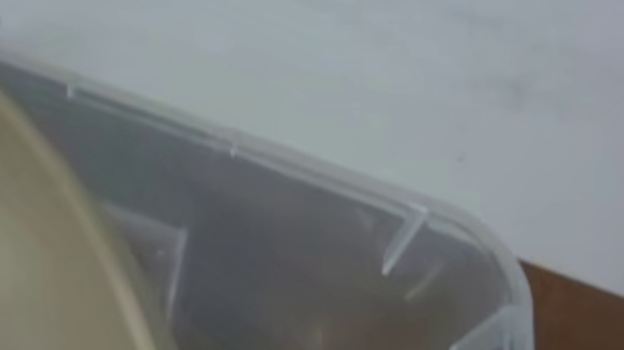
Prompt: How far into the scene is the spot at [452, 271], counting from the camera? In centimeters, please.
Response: Somewhere near 19.6 cm.

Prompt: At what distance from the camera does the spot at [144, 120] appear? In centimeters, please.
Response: About 18.4 cm from the camera.

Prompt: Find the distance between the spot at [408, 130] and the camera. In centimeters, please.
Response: Around 35.5 cm.

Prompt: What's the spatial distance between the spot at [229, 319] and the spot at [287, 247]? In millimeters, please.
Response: 47 mm

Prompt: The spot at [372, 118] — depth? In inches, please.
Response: Maybe 13.9 in.

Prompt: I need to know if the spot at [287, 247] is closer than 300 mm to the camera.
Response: Yes.

